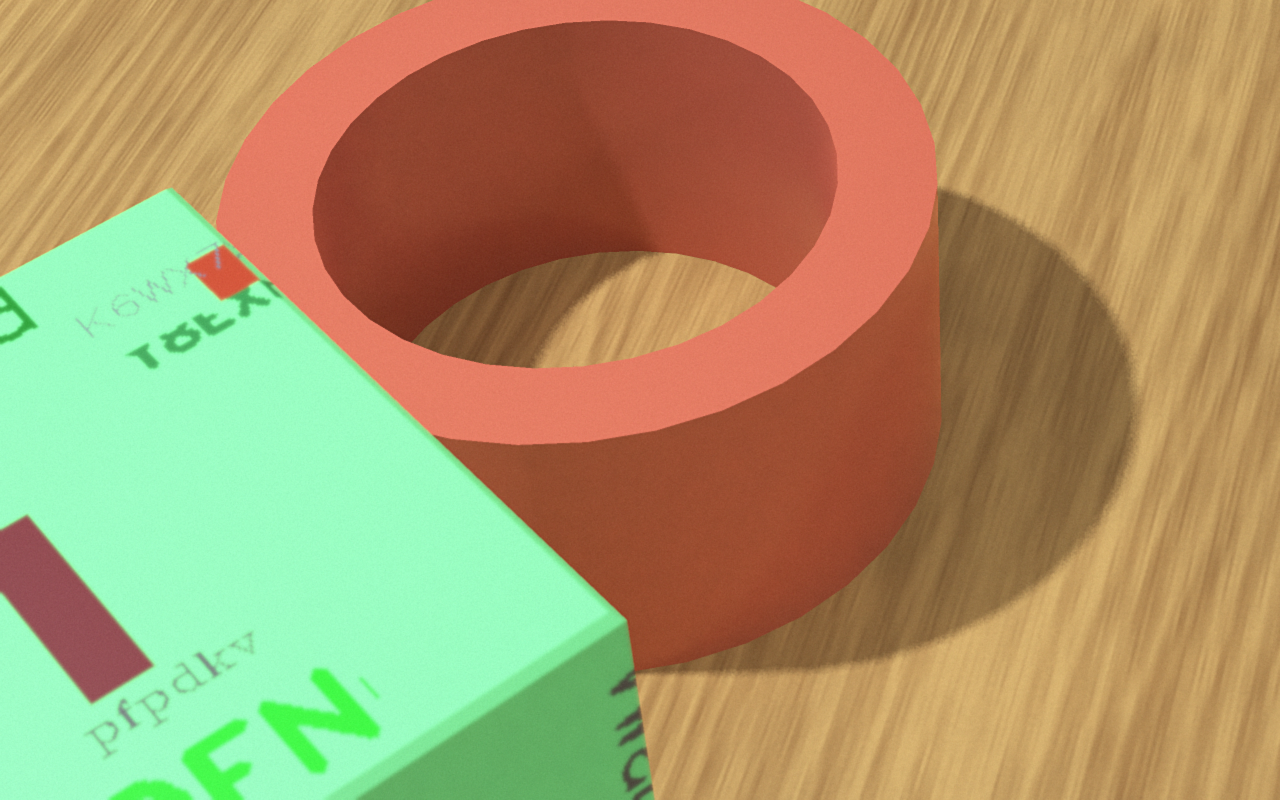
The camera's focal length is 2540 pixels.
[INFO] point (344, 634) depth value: 0.171 m
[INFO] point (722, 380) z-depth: 0.334 m
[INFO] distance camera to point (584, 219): 0.421 m
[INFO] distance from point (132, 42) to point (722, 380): 0.193 m
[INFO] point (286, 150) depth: 0.377 m
